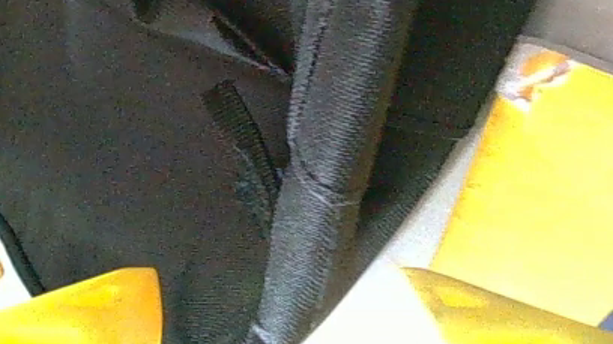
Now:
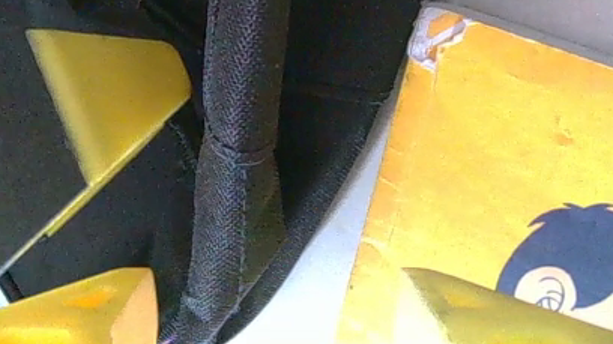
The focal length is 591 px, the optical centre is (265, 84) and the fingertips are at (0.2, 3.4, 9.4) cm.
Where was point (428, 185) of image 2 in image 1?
[512, 230]
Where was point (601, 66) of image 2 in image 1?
out of view
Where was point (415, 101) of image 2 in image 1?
[502, 141]
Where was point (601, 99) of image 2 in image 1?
out of view
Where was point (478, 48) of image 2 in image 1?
[583, 93]
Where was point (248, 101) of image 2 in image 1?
[355, 141]
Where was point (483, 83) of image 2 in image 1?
[586, 130]
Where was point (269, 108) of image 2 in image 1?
[370, 147]
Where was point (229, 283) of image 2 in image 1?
[303, 319]
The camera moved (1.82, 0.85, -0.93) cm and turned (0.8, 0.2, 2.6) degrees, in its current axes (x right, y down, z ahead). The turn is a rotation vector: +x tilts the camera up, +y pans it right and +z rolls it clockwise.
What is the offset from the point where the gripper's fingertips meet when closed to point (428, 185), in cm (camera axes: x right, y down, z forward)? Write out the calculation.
Same point in image 1: (512, 230)
Lens distortion: small
Without the rotation = (512, 230) rotated by (-0.8, -0.2, -2.6) degrees = (517, 227)
Shift in x = 517 - 428 = 89 px
Pixels from centre = 517 - 265 = 252 px
Depth = (focal length × move right - pixels from centre × move ahead) / shift = (591 × 1.82 - 252 × (-0.93)) / 89 = (1075.62 - (-234.36)) / 89 = 1309.98 / 89 = 14.7 cm
Right of the camera = (x - centre x) × depth / focal length = (428 - 265) × 14.7 / 591 = 4.1 cm
Down from the camera = (y - centre y) × depth / focal length = (185 - 84) × 14.7 / 591 = 2.5 cm
From the fingertips = (right, down, depth) - fingertips = (4.1, 2.5, 14.7) - (0.2, 3.4, 9.4) = (3.9, -0.9, 5.3) cm
Between the fingers? no
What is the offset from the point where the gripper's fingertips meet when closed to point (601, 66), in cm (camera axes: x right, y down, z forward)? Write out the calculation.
Same point in image 1: out of view, so can't triangulate
Depth ≈ 11.2 cm
Right of the camera = (x - centre x) × depth / focal length = (601 - 265) × 11.2 / 591 = 6.4 cm
Down from the camera = (y - centre y) × depth / focal length = (66 - 84) × 11.2 / 591 = -0.3 cm
From the fingertips = (right, down, depth) - fingertips = (6.4, -0.3, 11.2) - (0.2, 3.4, 9.4) = (6.2, -3.7, 1.8) cm
Between the fingers? no
